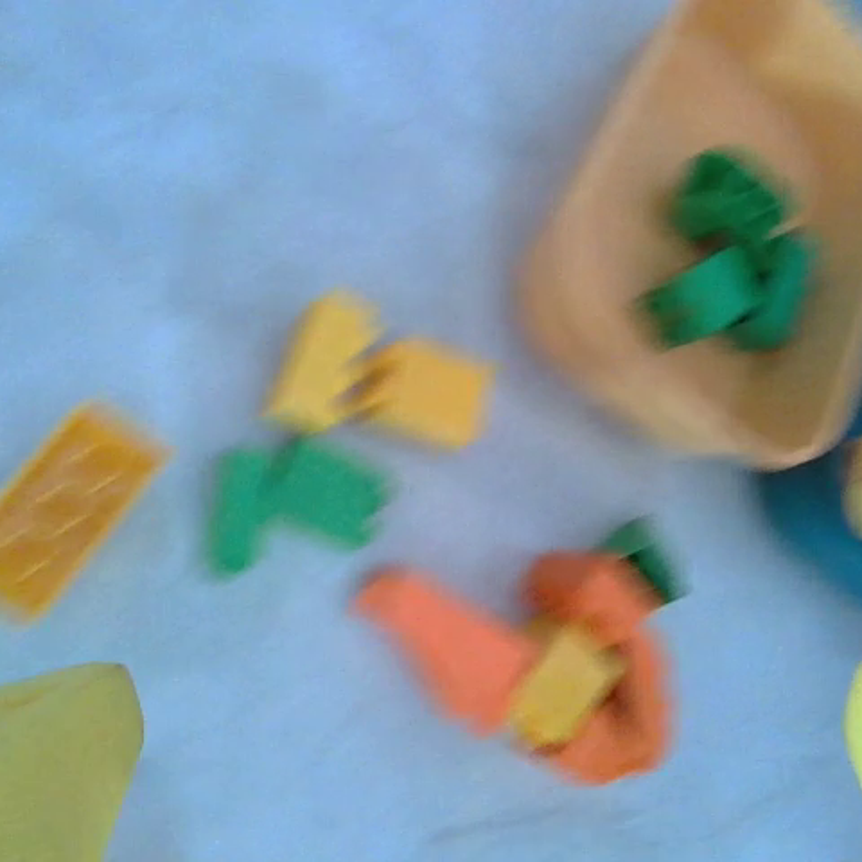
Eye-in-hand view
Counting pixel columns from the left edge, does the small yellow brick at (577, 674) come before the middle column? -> no
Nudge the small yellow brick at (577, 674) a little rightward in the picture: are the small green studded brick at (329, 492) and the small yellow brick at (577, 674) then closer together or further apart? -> further apart
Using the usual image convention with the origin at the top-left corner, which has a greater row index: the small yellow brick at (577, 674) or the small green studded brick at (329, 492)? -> the small yellow brick
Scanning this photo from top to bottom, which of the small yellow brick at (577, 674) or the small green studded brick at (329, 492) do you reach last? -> the small yellow brick
